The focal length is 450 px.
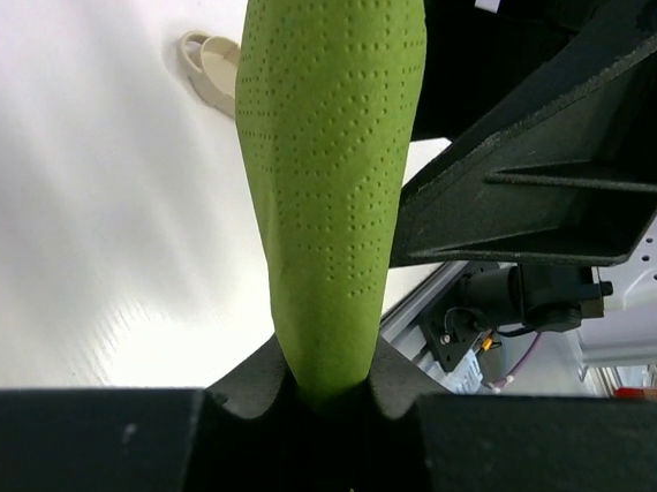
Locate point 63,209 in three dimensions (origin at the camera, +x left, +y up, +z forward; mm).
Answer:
(144, 20, 247)

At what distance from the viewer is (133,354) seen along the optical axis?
0.252 metres

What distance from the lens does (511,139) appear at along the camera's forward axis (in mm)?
105

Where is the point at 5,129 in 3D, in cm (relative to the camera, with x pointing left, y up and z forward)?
(16.8, 6.0, 23.7)

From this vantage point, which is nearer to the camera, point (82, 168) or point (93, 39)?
point (82, 168)

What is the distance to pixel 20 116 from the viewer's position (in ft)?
0.799

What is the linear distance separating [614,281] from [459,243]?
35.1 centimetres

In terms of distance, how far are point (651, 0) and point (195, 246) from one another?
261 mm

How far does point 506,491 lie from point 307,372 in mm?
58

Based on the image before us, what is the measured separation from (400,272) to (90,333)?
29.2 cm

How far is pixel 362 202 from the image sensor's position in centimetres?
6.9

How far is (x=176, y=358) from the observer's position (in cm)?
26.9

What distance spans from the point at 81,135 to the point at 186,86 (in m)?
0.088

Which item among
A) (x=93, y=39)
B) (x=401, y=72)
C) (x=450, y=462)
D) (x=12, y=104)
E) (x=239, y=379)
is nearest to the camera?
(x=450, y=462)

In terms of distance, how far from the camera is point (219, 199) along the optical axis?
0.320 meters

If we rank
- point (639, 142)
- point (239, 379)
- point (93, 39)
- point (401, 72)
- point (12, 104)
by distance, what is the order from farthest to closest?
1. point (93, 39)
2. point (12, 104)
3. point (639, 142)
4. point (239, 379)
5. point (401, 72)

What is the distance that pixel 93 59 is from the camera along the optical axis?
0.920ft

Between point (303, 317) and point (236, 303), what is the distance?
0.239m

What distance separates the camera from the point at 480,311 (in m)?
0.482

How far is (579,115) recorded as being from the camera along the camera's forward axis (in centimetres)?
11.0

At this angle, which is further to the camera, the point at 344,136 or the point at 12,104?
the point at 12,104

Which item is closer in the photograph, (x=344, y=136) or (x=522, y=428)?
(x=522, y=428)

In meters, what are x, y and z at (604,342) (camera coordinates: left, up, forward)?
(-0.454, -0.159, 0.727)
